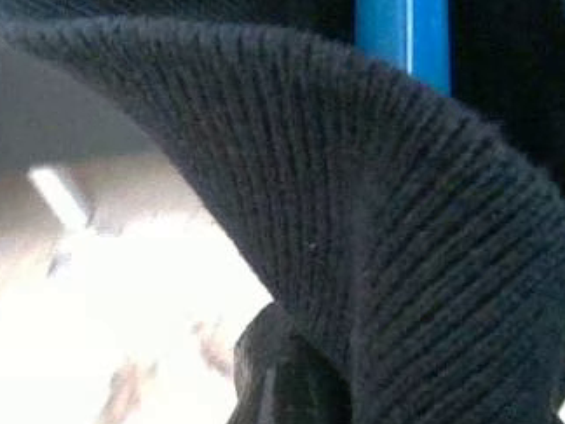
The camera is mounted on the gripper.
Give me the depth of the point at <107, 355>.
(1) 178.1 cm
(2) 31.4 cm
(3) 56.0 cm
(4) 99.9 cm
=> 4
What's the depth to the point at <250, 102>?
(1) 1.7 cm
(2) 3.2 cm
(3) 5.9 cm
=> 3
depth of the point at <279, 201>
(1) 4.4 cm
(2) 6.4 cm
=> 2
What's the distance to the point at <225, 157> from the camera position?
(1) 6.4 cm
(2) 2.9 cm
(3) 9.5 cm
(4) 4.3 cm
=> 1
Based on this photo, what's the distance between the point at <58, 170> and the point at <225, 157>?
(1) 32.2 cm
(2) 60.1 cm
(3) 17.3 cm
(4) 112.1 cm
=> 4
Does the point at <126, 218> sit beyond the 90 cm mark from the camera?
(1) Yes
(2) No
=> 1
